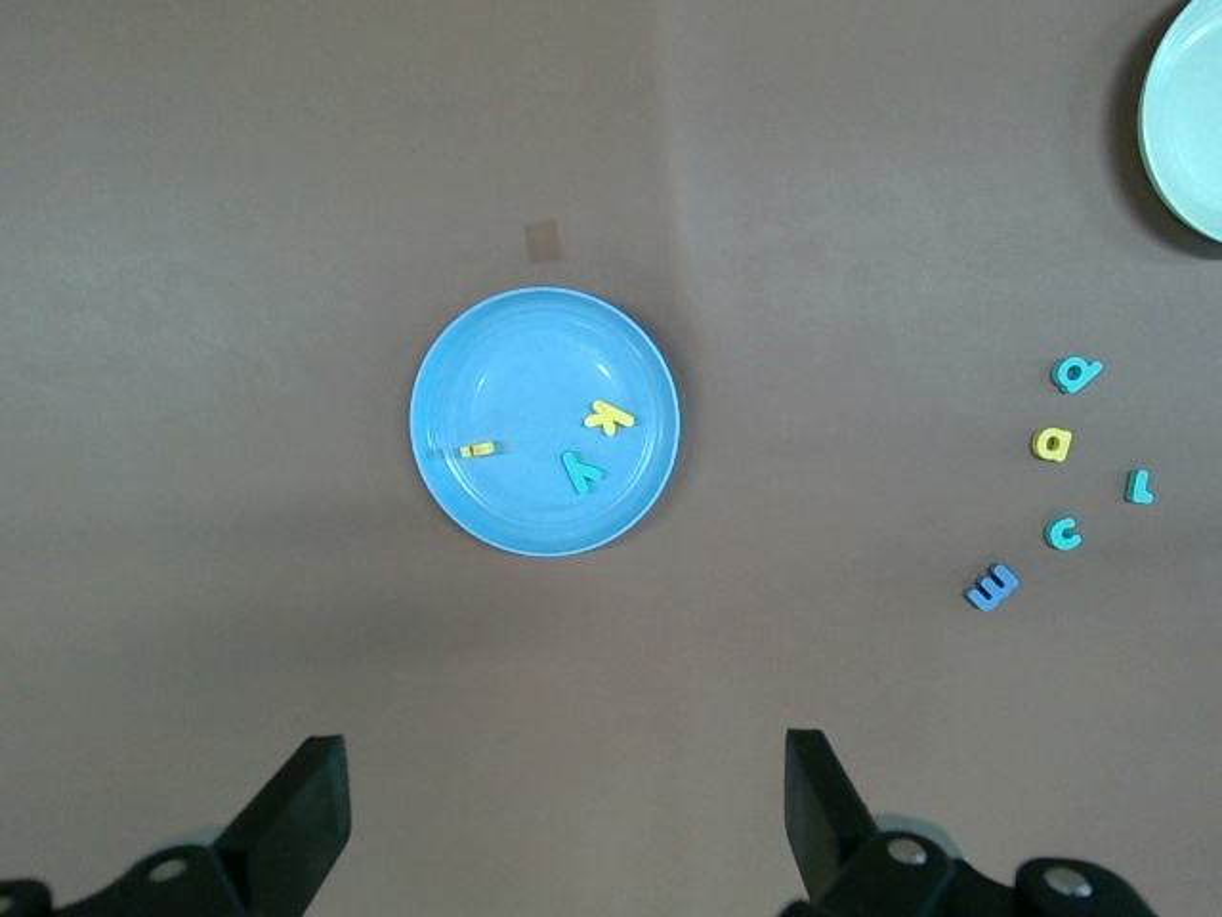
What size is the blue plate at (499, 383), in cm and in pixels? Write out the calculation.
Physical span ≈ 19.8 cm
Edge pixels: (409, 422), (680, 422)
Apparent span = 680 − 409 = 271 px
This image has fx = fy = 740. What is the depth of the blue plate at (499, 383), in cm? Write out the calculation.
Depth = focal length × physical span / apparent span = 740 × 19.8 / 271 = 54.1 cm
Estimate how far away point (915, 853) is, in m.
0.102
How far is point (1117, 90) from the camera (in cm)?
53.6
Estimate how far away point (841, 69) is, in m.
0.532
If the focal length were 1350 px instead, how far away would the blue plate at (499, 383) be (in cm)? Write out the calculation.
Depth = focal length × physical span / apparent span = 1350 × 19.8 / 271 = 98.6 cm
